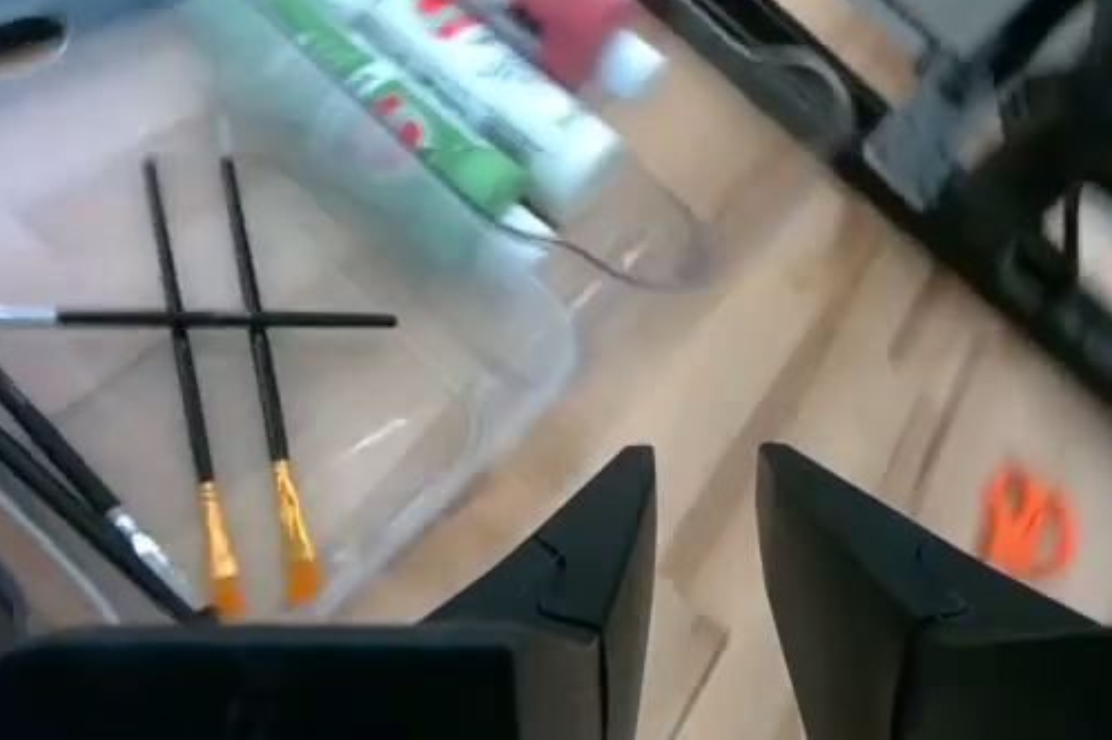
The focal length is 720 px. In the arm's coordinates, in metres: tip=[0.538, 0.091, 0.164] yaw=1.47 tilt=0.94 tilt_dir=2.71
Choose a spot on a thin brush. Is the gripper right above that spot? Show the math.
Thin brush: at (228, 602)
Going straight down, the gripper lands at: (464, 634)
Gap right in the image ≈ -0.076 m
Gap up in the image ≈ 0.004 m
Image right, in the arm's axes = (cos(yaw), sin(yaw)) = (cos(1.47), sin(1.47)) = (0.101, 0.995)
Image up, in the arm's axes = (-sin(yaw), cos(yaw)) = (-0.995, 0.101)
Move = gap right × image right + gap up × image up = -0.076 × (0.101, 0.995) + 0.004 × (-0.995, 0.101) = (-0.012, -0.075) m
Target = tip + move = (0.538, 0.091) + (-0.012, -0.075) = (0.526, 0.016) m
Distance to move = √((-0.012)² + (-0.075)²) = 0.076 m
Lined up (within 0.02 m)? 0.076 ≥ 0.02, so no
